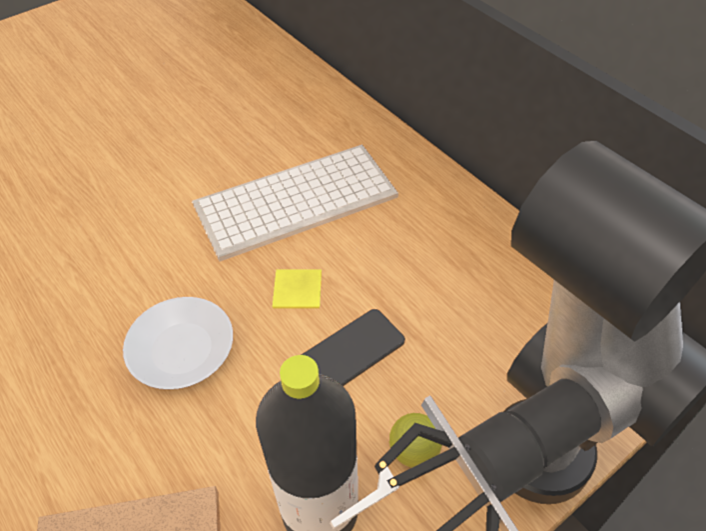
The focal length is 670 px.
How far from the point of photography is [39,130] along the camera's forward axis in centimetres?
119.6

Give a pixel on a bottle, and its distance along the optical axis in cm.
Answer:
[310, 452], 55.3 cm

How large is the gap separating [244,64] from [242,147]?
0.24 meters

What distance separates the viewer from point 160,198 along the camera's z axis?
1.08 meters

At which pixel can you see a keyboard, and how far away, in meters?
[292, 201], 1.057 meters

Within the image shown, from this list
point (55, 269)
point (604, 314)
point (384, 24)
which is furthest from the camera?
point (384, 24)

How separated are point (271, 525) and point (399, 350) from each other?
0.28 metres

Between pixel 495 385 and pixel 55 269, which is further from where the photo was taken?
pixel 55 269

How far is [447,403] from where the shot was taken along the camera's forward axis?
84.7 cm

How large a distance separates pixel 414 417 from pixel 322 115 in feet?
2.09

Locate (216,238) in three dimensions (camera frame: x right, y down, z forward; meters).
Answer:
(-0.206, -0.041, 1.010)

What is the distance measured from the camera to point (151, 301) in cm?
95.5

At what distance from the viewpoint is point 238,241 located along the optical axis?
1002mm

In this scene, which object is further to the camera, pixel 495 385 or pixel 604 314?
pixel 495 385

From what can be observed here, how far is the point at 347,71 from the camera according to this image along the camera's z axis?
1300 millimetres

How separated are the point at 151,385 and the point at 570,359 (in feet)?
1.75

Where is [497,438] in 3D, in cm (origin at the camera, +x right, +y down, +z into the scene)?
(11.0, 13.2, 50.8)

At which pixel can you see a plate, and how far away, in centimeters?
[178,343], 90.5 centimeters

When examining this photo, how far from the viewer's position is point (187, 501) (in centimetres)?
75.3

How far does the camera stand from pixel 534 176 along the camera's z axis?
3.321ft
